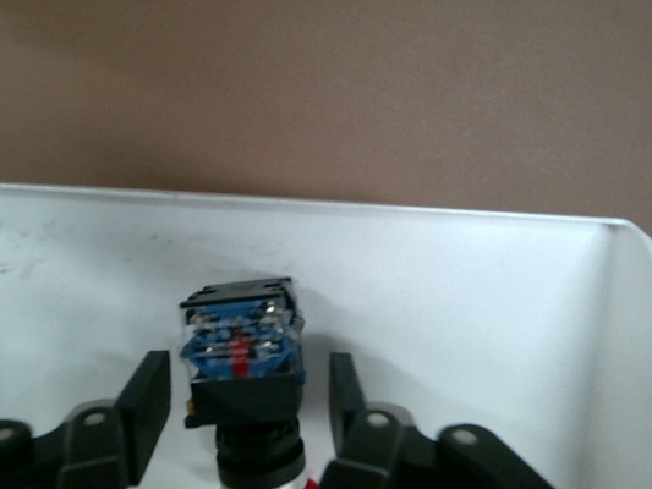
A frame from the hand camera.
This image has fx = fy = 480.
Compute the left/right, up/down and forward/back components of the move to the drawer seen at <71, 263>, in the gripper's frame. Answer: Left: 8.7 cm, up: 2.5 cm, forward: 5.9 cm
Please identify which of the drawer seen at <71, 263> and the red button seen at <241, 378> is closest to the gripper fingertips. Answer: The red button
